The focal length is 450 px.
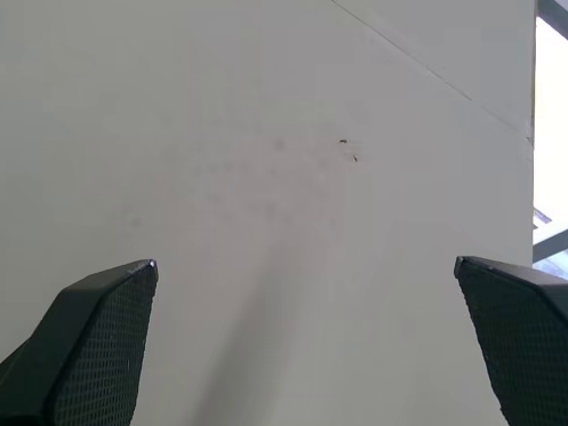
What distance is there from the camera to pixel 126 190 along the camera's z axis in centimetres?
16.9

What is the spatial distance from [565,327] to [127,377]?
0.071 metres

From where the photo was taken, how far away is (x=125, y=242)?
0.521 ft

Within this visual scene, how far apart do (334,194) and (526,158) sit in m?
0.178

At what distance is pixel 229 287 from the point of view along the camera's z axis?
0.170m

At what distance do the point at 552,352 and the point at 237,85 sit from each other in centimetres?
18.6

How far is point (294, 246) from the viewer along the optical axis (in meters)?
0.193

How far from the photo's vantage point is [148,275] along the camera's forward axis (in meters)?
0.096

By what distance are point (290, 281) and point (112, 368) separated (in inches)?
4.60

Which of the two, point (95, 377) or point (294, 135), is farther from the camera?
point (294, 135)

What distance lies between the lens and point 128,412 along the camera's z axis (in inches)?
3.10

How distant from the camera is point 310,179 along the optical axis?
0.216 meters

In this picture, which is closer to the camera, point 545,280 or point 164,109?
point 545,280

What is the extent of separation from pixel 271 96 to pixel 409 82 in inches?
4.42

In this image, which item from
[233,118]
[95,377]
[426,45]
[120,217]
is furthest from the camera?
[426,45]

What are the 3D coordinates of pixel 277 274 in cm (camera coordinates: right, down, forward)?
(-0.3, 2.5, 18.3)

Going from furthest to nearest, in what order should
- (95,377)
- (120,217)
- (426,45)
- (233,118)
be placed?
(426,45), (233,118), (120,217), (95,377)

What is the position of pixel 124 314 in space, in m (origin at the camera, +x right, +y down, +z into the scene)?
(-0.029, 0.018, 0.079)

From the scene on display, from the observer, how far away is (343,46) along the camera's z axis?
0.282 meters

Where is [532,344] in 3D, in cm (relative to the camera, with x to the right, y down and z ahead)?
(4.1, 2.2, 7.6)

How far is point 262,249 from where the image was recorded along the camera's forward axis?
0.186 metres

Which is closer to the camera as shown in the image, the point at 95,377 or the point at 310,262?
the point at 95,377

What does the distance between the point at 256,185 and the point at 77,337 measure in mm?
142
